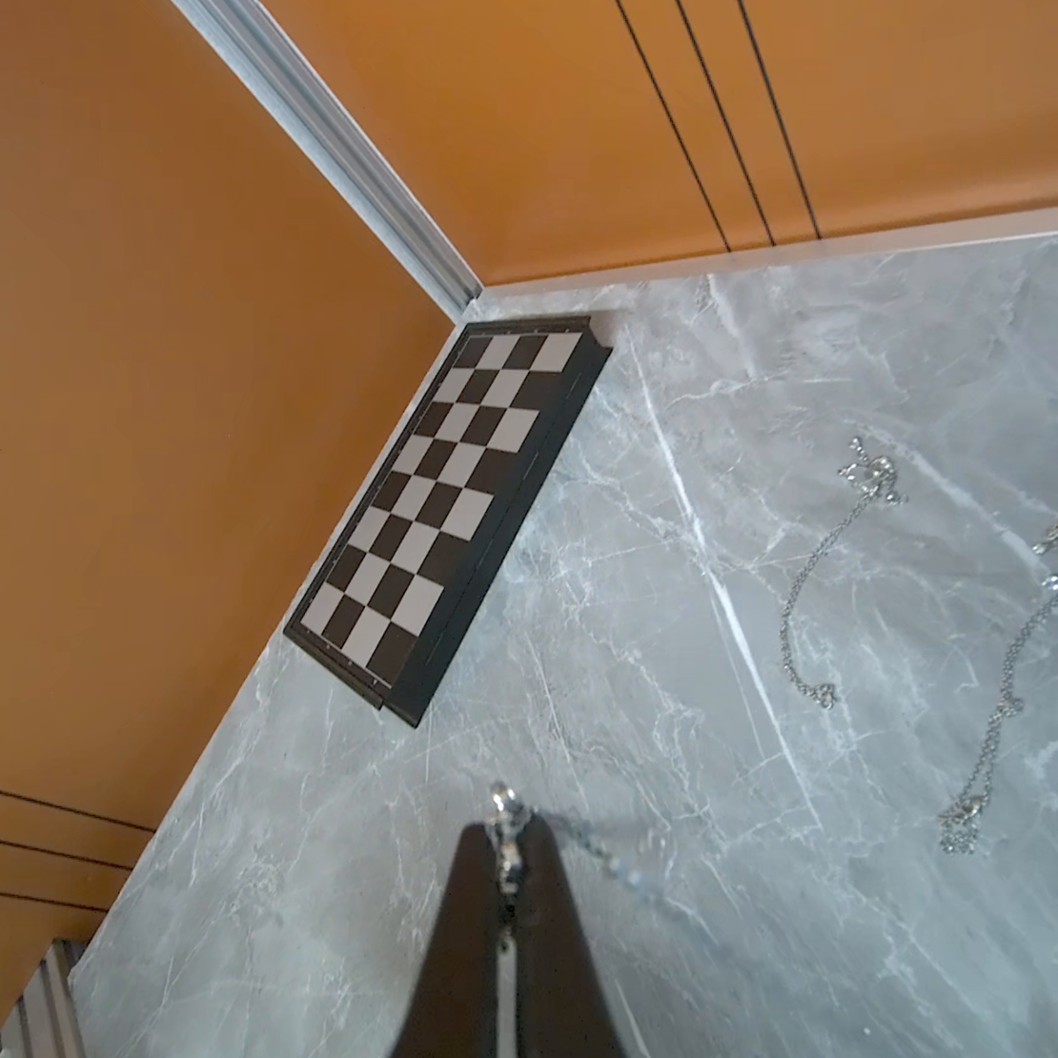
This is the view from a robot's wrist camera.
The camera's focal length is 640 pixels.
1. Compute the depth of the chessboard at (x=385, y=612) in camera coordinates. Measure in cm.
47.0 centimetres
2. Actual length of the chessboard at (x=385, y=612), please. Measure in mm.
311 millimetres
